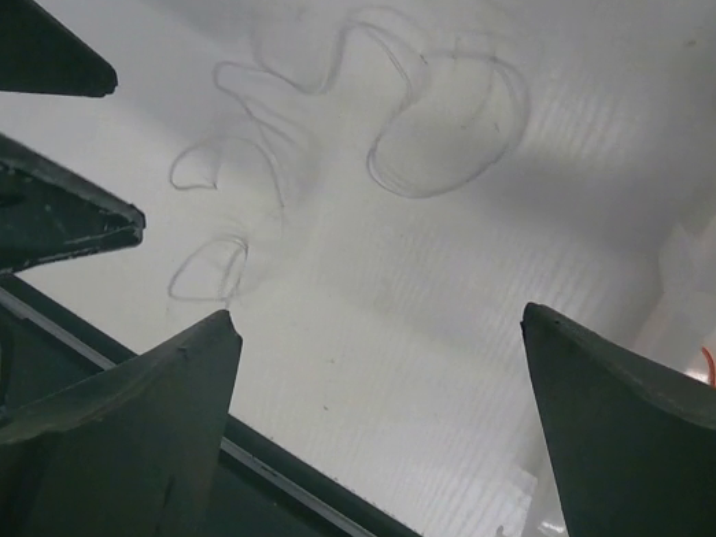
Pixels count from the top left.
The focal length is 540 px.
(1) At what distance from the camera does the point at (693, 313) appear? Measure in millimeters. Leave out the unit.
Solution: 195
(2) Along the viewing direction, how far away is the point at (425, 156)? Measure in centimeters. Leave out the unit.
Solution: 23.3
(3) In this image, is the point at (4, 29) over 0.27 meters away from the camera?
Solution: No
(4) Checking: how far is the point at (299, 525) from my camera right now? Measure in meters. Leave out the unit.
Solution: 0.318
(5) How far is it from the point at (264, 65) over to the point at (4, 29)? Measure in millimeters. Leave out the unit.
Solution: 104
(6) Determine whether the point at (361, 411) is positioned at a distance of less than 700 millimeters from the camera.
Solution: Yes
